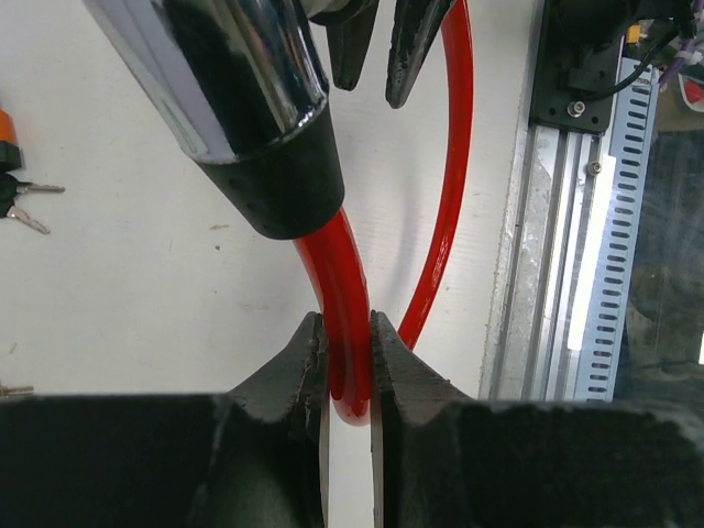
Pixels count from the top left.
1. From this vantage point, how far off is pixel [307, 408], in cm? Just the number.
8.3
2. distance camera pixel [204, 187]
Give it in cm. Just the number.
34.0
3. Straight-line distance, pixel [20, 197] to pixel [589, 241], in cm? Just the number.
46.6
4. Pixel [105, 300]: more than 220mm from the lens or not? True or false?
True
